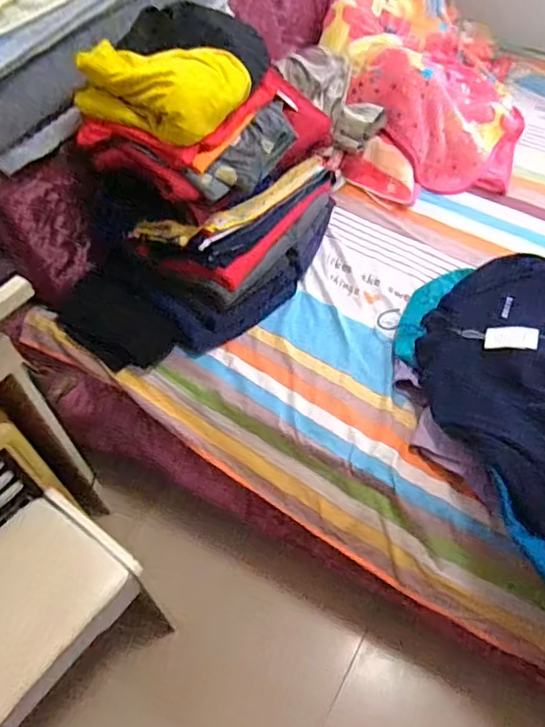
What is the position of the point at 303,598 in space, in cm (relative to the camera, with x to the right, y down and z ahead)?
(6.7, 48.7, 108.1)

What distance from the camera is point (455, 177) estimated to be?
1408 millimetres

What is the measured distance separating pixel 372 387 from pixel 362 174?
62.8 cm

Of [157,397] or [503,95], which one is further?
[503,95]

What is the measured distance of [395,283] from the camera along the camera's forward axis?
3.935 feet

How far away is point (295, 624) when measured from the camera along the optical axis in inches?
42.28

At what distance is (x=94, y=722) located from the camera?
1.03 meters

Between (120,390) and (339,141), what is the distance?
2.731 feet

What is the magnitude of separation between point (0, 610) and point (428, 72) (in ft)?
4.74

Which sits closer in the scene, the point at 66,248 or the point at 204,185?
the point at 204,185

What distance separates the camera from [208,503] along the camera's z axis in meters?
1.14

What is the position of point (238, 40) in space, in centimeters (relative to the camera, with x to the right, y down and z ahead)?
(-5.6, -56.4, 97.0)

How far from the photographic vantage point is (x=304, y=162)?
116.2 cm

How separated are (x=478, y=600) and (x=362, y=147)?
1.08 metres

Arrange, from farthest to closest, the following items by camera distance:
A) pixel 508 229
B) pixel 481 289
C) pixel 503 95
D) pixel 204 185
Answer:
pixel 503 95 > pixel 508 229 > pixel 481 289 > pixel 204 185

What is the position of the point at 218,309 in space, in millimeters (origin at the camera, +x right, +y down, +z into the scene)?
(-99, -100, 1038)

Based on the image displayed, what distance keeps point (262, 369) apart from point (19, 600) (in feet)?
1.83

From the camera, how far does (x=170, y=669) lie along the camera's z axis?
3.519 ft

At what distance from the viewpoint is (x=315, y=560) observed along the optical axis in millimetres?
1054

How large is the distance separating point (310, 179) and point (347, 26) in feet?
1.91

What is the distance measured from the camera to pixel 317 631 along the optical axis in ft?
3.48

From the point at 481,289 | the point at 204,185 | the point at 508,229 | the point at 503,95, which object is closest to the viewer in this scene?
the point at 204,185

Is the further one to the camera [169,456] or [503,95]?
[503,95]
